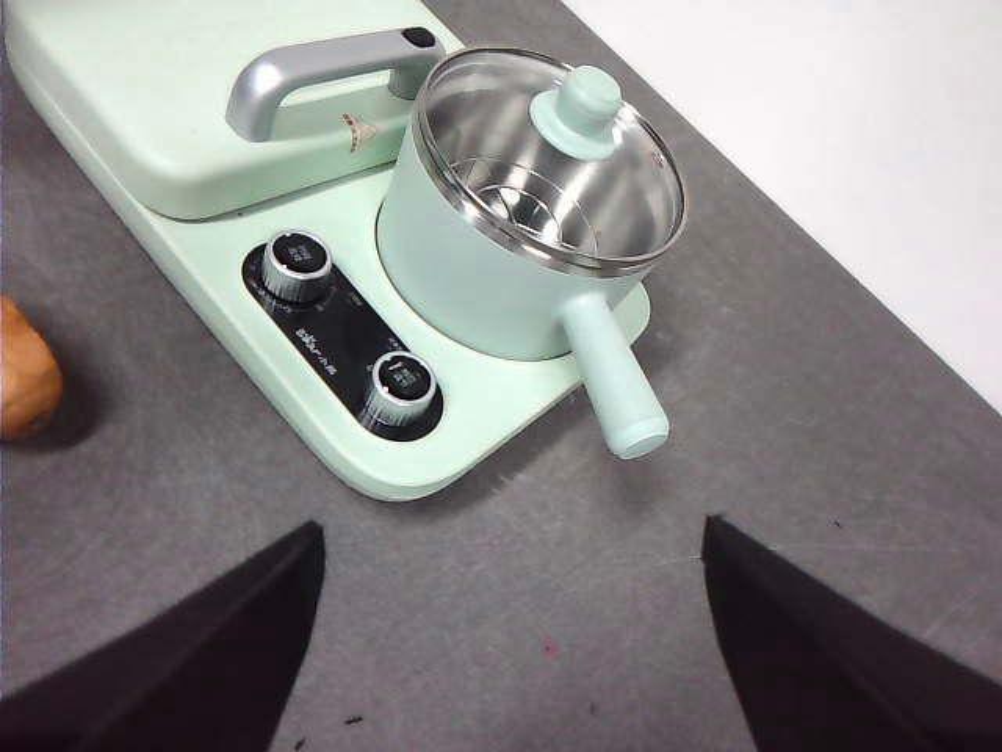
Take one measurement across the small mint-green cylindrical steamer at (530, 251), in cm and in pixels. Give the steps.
Real size ≈ 15.3 cm
Endpoints: (378, 240), (654, 260)
Size in pixels = √((654 - 378)² + (260 - 240)²) = 277 px
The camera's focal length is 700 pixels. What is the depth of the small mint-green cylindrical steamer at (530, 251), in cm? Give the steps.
Distance from the camera = focal length · real size / size in pixels = 700 · 15.3 / 277 = 38.7 cm
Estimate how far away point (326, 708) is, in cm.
32.2
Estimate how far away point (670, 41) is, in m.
0.727
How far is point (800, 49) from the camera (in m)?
0.655
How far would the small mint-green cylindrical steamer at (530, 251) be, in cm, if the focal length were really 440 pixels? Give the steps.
Distance from the camera = focal length · real size / size in pixels = 440 · 15.3 / 277 = 24.3 cm
